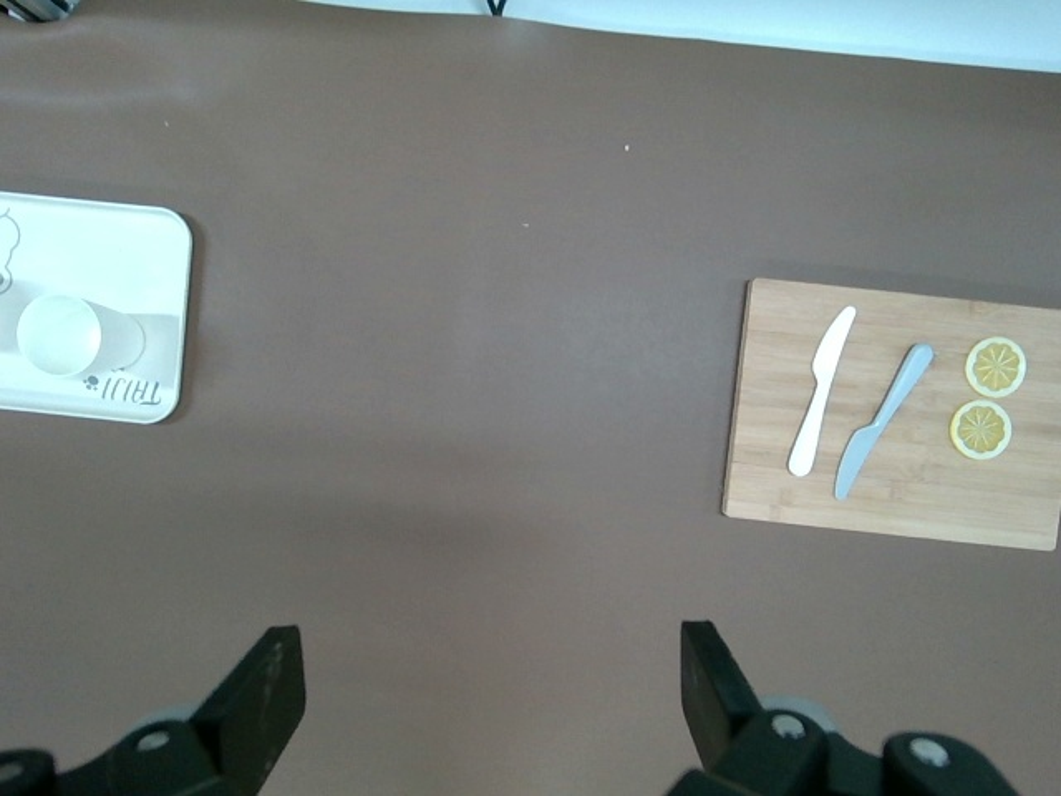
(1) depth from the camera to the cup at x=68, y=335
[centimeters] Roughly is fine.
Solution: approximately 60 centimeters
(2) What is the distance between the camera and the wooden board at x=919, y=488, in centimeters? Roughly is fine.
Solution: approximately 63 centimeters
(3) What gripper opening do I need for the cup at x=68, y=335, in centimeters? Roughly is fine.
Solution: approximately 7 centimeters
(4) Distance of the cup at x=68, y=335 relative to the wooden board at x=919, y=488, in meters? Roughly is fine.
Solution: approximately 0.84 meters
